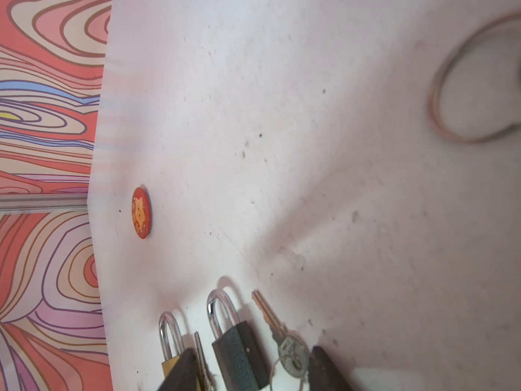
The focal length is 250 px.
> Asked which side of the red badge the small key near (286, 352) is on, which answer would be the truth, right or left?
Right
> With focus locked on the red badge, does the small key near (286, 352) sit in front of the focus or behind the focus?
In front of the focus
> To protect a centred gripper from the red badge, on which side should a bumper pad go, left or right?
Left
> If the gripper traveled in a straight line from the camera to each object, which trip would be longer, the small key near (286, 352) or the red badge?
The red badge
